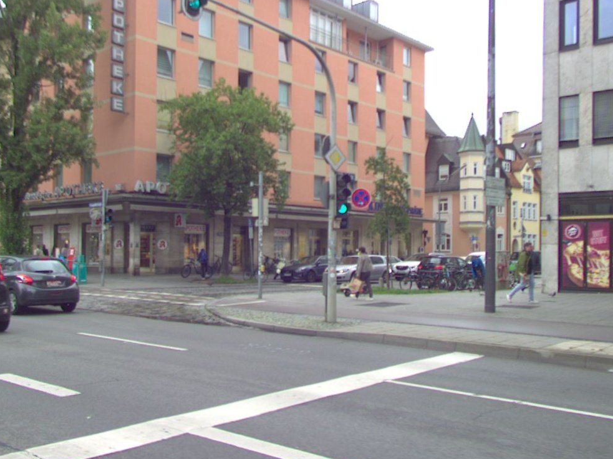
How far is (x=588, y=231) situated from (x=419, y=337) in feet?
44.2

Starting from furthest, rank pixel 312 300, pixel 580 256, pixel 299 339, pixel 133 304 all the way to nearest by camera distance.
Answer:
pixel 580 256 > pixel 312 300 > pixel 133 304 > pixel 299 339

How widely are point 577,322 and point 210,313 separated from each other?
8448 mm

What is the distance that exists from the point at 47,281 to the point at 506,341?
10271 millimetres

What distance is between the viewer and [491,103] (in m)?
15.7

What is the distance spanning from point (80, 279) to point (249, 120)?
15315 millimetres

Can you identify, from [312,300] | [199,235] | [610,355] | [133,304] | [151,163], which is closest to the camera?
[610,355]

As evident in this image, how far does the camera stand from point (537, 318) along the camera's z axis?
14.4 m

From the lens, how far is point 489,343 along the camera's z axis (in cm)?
1008

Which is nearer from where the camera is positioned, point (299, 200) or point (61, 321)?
point (61, 321)

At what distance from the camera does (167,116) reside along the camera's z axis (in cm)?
3440

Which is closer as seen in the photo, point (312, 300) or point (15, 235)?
point (312, 300)

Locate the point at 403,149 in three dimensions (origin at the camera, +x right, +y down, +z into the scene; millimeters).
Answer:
(7886, -6412, 51702)

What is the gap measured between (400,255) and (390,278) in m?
30.3

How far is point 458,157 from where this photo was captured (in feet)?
200

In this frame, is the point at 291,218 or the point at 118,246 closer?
the point at 118,246

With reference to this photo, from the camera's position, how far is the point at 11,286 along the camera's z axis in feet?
34.4

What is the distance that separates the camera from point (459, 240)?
61344 millimetres

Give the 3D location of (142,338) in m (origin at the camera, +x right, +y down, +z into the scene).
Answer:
(-3.01, 1.94, 11.16)

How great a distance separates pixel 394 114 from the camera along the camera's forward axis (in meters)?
50.9

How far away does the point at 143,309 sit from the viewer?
16.6m

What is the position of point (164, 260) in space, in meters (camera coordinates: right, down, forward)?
(-7.92, 1.64, 33.99)

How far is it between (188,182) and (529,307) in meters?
15.1
